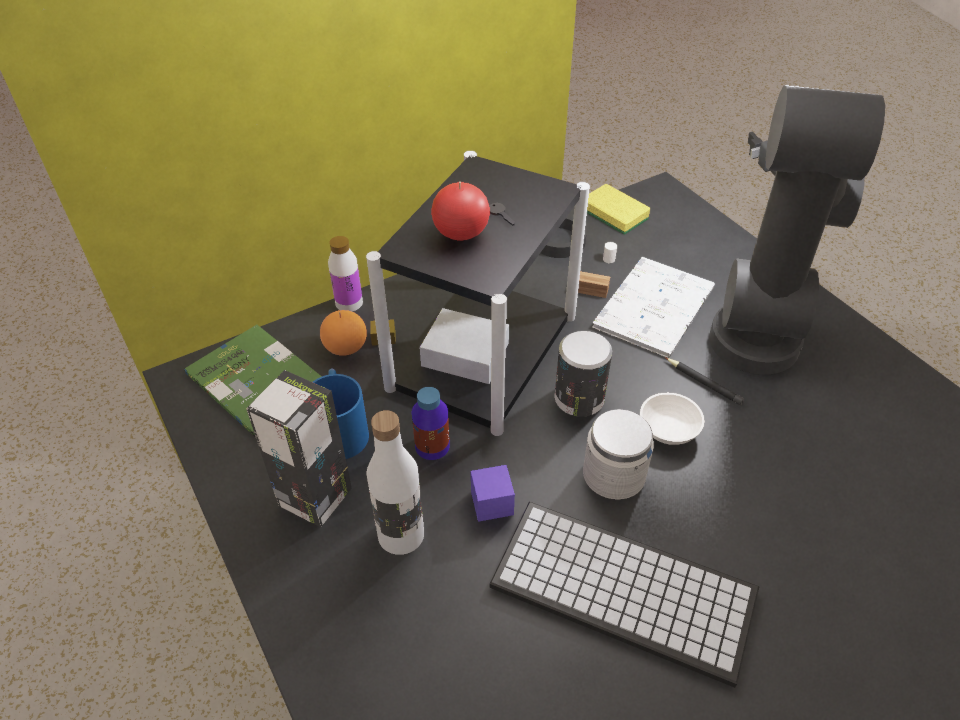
The spot at x=457, y=287 or the bottle located at x=344, y=275: which one is nearer the camera?

spot at x=457, y=287

Tell me the distance from the viewpoint to the spot at x=98, y=502. Give it in millimeters.

1887

What's the depth to the box located at x=459, y=346 (millimeters)?

1202

